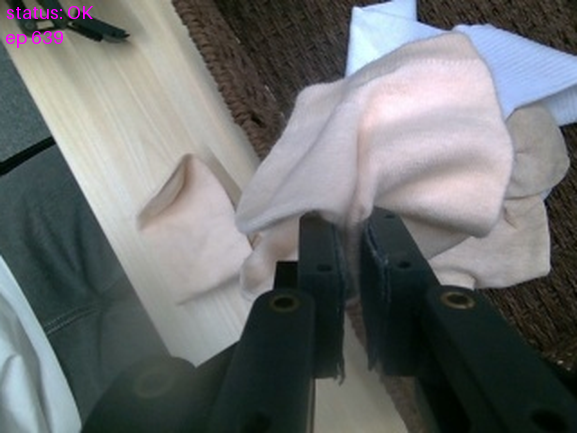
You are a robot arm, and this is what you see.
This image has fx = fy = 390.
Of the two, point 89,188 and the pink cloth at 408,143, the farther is point 89,188.
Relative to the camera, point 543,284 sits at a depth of 0.281 meters.
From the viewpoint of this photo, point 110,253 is 0.474 meters away.
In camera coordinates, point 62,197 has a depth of 0.445 meters.
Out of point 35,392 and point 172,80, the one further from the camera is point 35,392.
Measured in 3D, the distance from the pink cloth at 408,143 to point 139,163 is 0.287 meters.
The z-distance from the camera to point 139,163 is 0.343 meters.
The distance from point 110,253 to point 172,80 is 0.237 meters.
